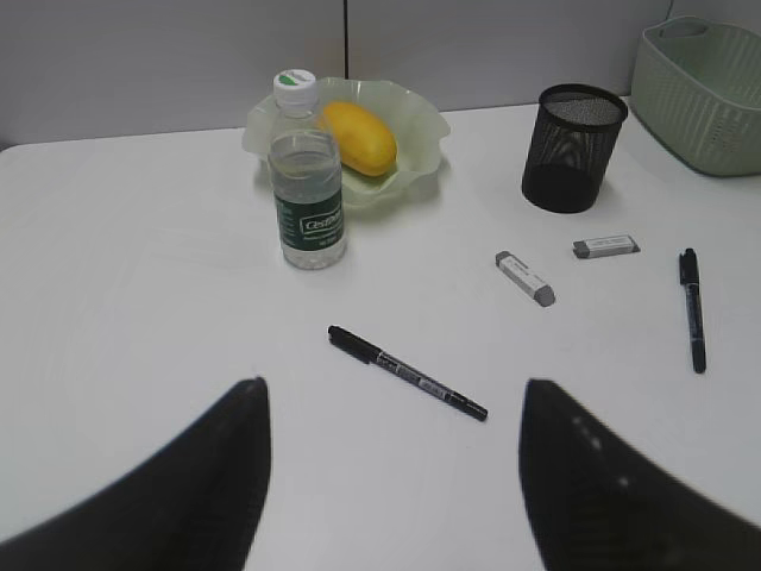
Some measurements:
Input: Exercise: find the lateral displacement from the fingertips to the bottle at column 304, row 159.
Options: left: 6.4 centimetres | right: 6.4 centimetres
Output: left: 6.4 centimetres
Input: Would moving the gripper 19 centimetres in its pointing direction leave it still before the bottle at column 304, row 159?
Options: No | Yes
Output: Yes
